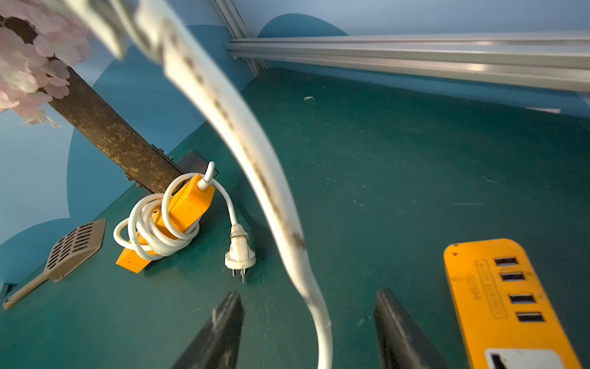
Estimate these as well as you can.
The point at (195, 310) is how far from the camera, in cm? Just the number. 30.5
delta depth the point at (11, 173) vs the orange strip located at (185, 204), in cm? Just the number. 19.5
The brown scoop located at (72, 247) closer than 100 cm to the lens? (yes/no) yes
